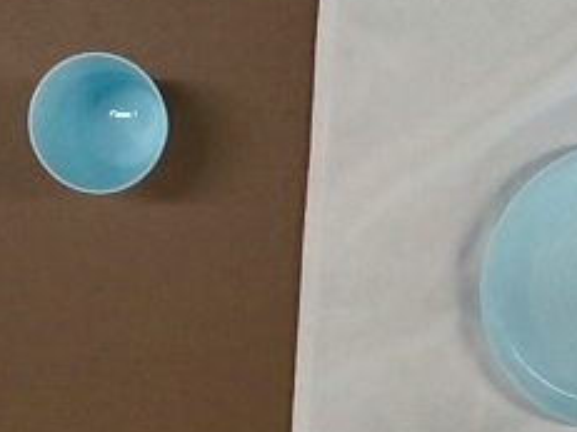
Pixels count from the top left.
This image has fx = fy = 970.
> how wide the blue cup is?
0.085 m
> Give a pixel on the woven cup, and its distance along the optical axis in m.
I don't see any woven cup in this image.
